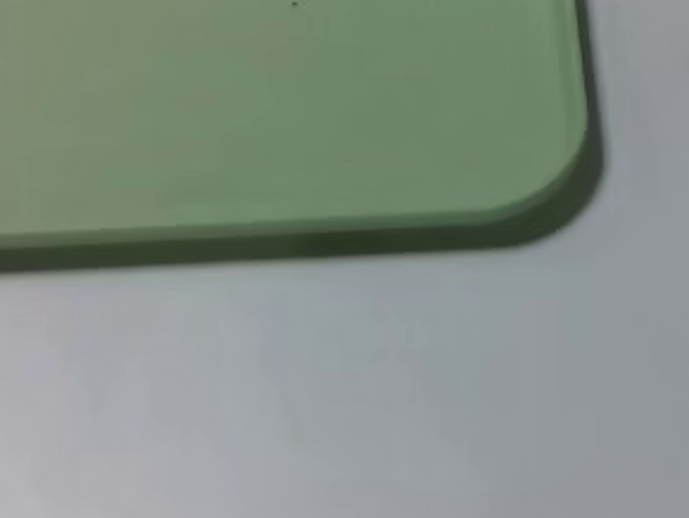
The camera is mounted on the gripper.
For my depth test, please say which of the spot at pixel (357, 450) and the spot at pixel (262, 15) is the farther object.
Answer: spot at pixel (262, 15)
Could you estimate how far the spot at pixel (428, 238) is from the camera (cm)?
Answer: 38.8
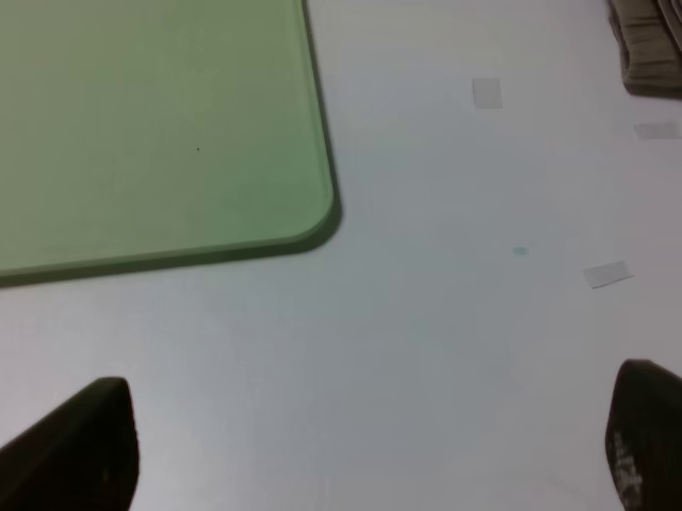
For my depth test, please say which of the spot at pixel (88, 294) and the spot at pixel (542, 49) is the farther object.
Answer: spot at pixel (542, 49)
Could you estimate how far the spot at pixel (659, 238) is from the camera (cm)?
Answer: 39.3
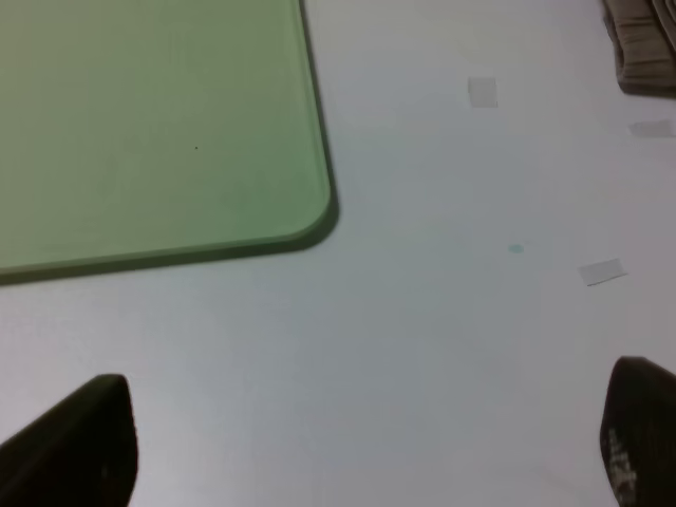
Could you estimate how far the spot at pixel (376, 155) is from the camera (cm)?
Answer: 42.5
